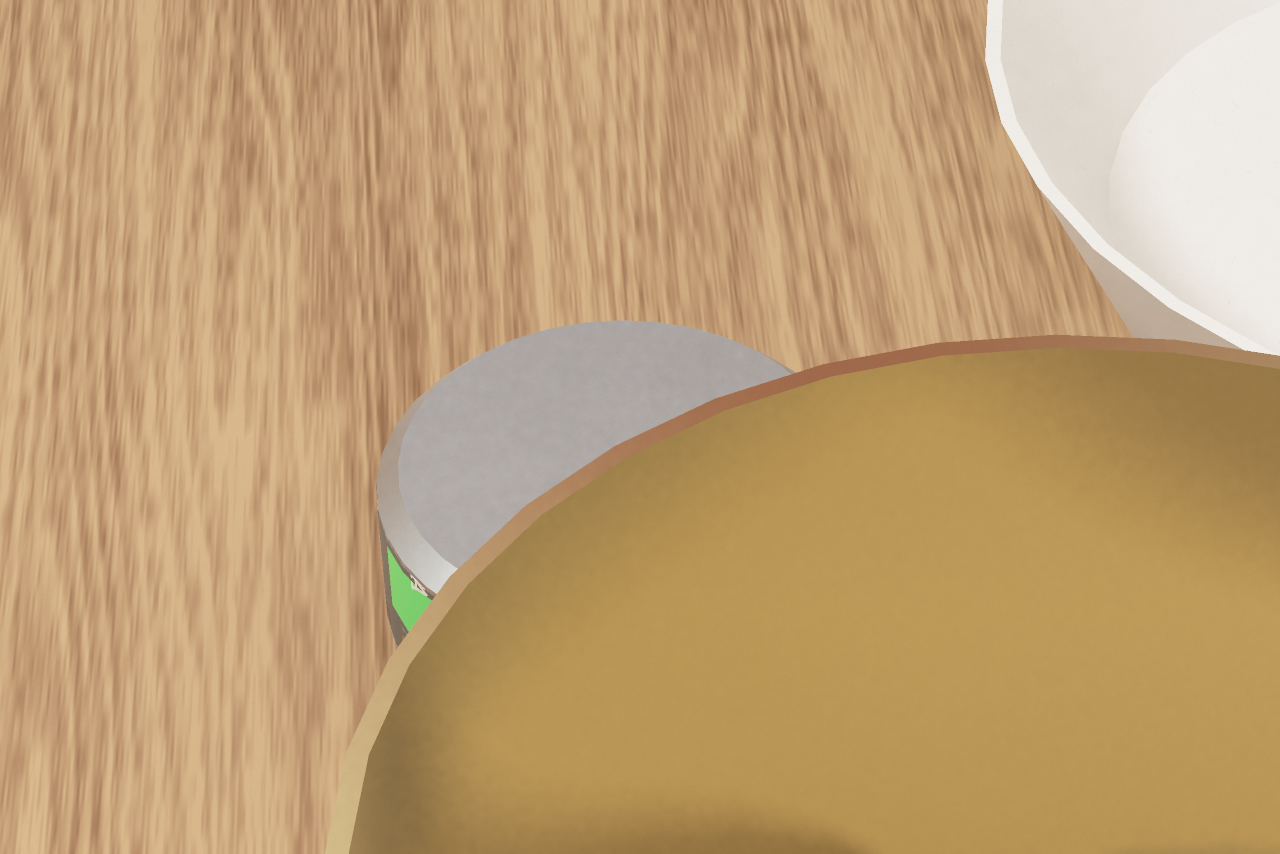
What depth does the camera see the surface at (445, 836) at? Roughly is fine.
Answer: 19 inches.
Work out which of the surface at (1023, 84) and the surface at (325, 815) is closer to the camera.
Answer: The surface at (325, 815).
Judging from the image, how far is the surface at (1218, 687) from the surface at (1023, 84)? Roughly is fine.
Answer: 7 inches.
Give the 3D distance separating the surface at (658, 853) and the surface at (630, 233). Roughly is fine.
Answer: 8 inches.
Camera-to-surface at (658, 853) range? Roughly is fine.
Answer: 22 inches.
